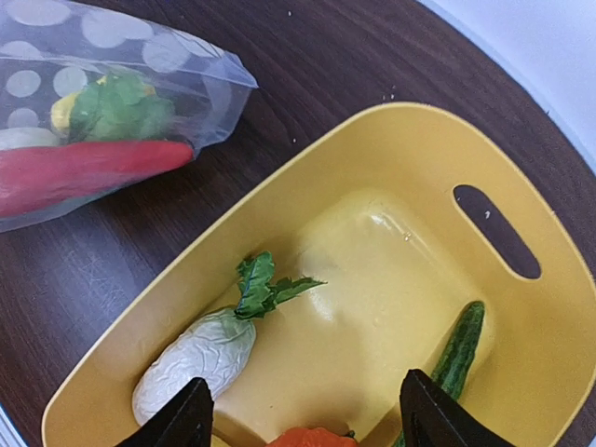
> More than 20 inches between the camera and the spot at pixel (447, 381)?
no
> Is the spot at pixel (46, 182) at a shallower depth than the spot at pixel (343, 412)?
yes
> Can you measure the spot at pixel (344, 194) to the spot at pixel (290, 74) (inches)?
approximately 5.0 inches
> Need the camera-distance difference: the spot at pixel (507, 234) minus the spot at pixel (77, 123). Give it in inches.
approximately 4.2 inches
